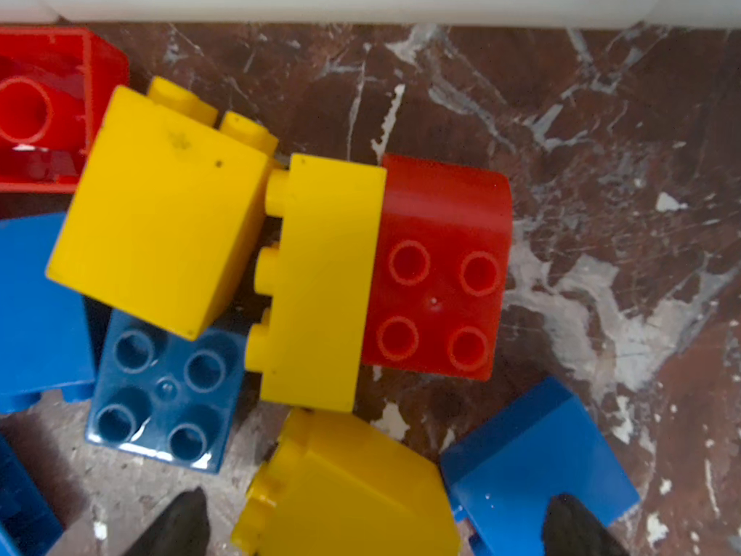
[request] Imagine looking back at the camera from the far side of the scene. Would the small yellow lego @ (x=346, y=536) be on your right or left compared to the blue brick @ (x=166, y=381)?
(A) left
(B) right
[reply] (A) left
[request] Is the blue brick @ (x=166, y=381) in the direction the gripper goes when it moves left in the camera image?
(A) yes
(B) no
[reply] (A) yes
